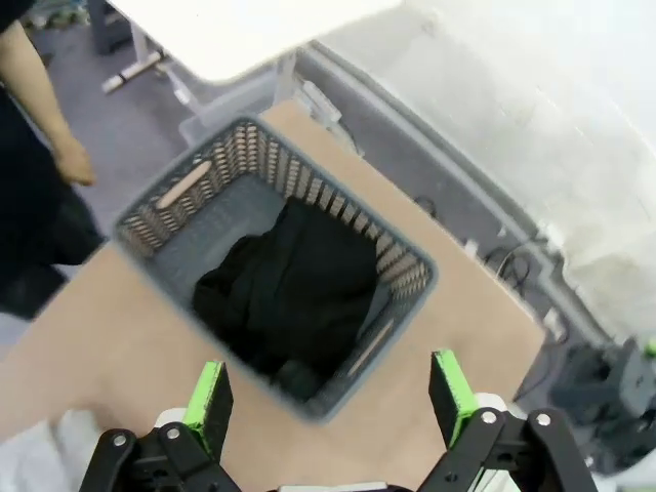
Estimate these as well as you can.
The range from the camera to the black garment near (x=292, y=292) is 0.358 m.
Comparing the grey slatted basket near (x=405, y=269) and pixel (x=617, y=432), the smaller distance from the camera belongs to the grey slatted basket near (x=405, y=269).
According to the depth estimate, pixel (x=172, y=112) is 1.539 m from the camera.
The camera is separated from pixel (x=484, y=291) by 0.531 m.
